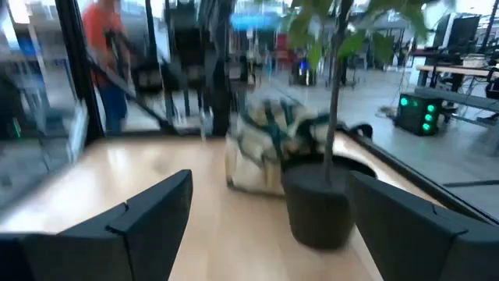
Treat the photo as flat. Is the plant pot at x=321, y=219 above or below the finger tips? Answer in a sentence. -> The plant pot at x=321, y=219 appears below the finger tips in the photo.
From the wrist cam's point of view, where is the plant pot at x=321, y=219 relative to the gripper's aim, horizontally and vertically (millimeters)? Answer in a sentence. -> Adjust 75 millimetres right and 136 millimetres down.
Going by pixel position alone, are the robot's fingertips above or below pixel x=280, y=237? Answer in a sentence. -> The robot's fingertips appear above pixel x=280, y=237 in the 2D image.
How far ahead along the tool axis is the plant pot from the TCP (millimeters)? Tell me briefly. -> Close to 148 millimetres.
